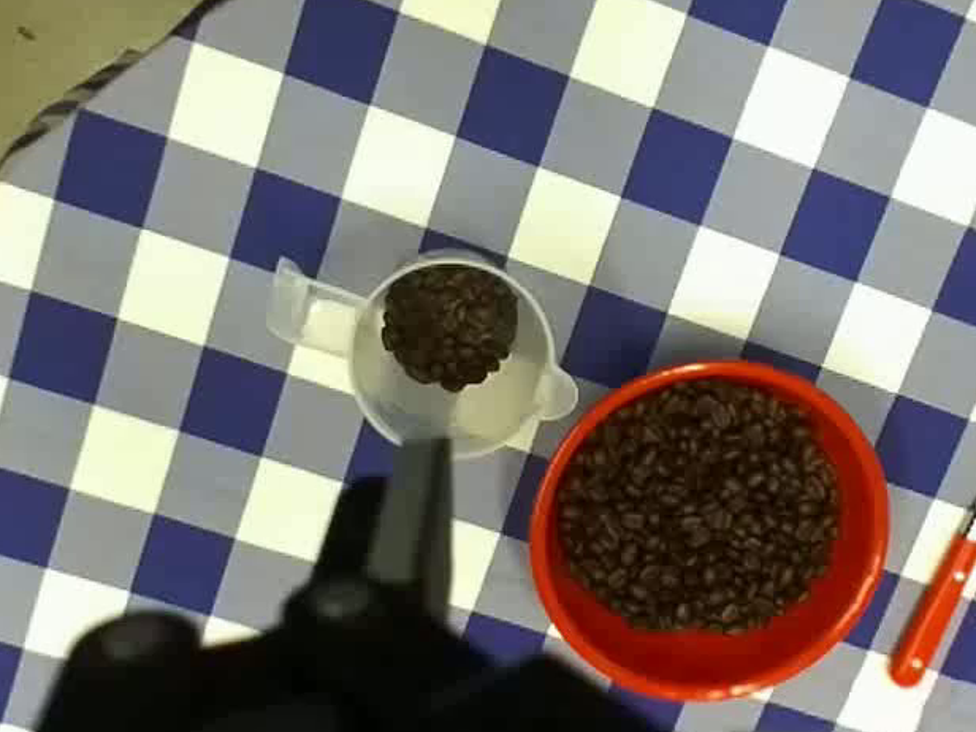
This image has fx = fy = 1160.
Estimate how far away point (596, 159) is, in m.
0.541
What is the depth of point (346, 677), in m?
0.104
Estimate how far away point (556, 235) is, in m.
0.547
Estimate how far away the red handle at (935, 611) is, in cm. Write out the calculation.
Physical span ≈ 8.5 cm
Edge pixels: (898, 684), (973, 539)
Apparent span = √((973 - 898)² + (684 - 539)²) = 163 px
Depth = focal length · physical span / apparent span = 1160 · 8.5 / 163 = 60.5 cm
